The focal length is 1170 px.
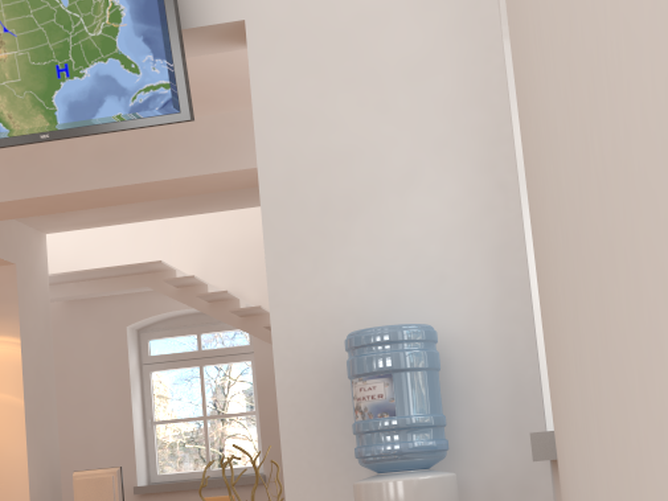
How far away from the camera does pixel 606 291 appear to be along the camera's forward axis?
0.89 meters

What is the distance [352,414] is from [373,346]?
51cm

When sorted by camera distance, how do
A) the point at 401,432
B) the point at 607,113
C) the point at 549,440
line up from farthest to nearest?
the point at 401,432, the point at 549,440, the point at 607,113

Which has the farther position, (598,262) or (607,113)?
(598,262)

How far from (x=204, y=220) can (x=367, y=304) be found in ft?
23.3

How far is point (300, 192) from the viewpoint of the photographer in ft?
17.0

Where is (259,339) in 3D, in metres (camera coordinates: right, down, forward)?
(-0.74, 0.89, 11.65)

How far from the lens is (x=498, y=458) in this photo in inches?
190

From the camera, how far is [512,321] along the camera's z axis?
4918 millimetres

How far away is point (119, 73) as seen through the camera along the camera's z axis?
528 cm

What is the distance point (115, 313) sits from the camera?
39.2ft

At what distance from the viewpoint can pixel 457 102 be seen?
202 inches

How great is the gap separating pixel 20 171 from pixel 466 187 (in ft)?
13.4

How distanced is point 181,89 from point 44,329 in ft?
19.2

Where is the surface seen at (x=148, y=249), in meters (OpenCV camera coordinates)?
(-1.89, -0.01, 12.02)

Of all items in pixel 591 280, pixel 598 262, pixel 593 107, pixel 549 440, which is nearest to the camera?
pixel 593 107

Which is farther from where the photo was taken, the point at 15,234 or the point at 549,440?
the point at 15,234

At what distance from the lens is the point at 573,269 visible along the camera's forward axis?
1329 millimetres

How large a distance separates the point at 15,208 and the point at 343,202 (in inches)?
153

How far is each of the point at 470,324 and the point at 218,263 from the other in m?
7.14

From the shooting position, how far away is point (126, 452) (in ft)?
38.3

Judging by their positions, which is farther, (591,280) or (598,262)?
(591,280)

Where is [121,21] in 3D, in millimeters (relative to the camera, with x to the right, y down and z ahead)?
(-940, -1006, 5257)
